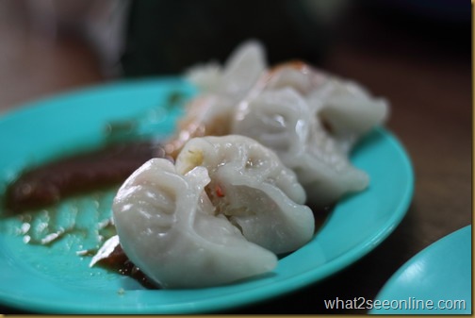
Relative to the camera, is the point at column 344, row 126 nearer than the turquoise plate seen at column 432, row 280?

no

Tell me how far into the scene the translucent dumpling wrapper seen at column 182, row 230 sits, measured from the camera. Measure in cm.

That's 38.7 cm.

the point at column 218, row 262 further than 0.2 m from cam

yes

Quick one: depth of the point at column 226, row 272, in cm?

Its depth is about 38.1 cm.

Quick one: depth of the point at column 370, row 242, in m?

I'd say 0.401 m.

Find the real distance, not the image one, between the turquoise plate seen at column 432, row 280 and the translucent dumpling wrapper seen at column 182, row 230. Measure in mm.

Best guess: 104 mm.

